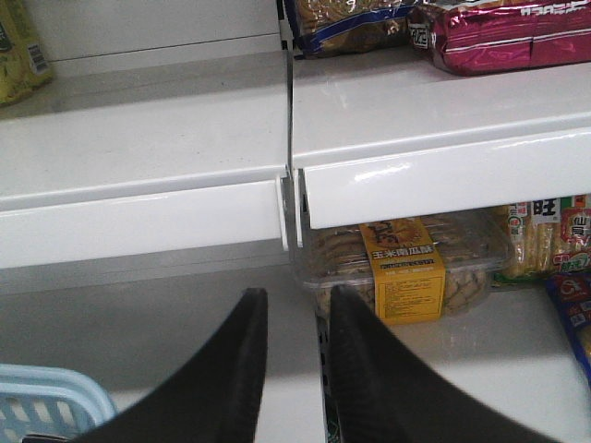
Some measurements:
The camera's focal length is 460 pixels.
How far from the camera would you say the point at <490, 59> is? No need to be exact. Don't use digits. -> Two hundred seventy-five millimetres.
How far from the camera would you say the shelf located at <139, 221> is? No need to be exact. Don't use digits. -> Two hundred twenty-two millimetres.
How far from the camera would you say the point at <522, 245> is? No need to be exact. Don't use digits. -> Five hundred forty-five millimetres.
